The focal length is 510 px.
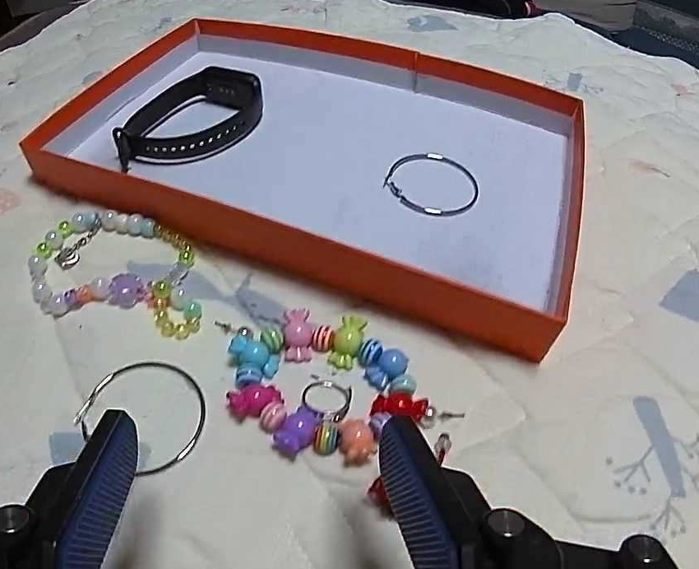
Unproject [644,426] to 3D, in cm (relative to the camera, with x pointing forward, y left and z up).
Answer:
(17.5, -12.3, -5.5)

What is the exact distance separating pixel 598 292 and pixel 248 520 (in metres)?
0.184

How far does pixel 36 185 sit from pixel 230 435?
0.209m

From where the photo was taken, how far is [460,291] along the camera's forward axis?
0.189 meters

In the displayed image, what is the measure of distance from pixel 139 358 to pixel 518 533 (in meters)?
0.164

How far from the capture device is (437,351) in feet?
0.669

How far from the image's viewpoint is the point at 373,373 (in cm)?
19.1

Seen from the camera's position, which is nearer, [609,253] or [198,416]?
[198,416]

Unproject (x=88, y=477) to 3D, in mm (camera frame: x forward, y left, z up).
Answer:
(83, 49, -38)

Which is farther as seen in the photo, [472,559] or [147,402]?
[147,402]

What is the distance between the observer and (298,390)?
0.190 metres

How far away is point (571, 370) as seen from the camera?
0.196 m

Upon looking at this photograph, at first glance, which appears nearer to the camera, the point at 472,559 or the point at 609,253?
the point at 472,559

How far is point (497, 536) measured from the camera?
7.6 cm

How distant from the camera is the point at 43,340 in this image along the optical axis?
0.637ft

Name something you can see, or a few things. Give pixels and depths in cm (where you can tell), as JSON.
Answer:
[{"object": "candy bead bracelet", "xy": [319, 381]}, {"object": "orange tray", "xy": [303, 245], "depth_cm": 20.7}, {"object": "pastel bead bracelet", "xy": [113, 274]}, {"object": "silver hoop", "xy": [432, 185]}, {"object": "black watch band", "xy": [192, 122]}]

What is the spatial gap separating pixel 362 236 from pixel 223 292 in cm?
7.2

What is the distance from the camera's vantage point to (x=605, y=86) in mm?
359
